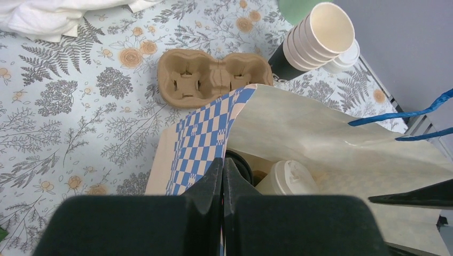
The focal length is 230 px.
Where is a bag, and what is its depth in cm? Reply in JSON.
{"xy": [271, 124], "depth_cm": 25.5}
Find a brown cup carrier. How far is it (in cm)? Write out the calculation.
Pixel: (197, 77)
Edge pixels: (157, 78), (272, 78)
Size in the image = 272 - 157 = 115 px
True size ~ 21.6 cm
Depth = focal length * true size / size in the image = 230 * 21.6 / 115 = 43.2 cm
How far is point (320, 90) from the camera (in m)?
0.559
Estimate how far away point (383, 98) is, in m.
0.625
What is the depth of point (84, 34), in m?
0.413
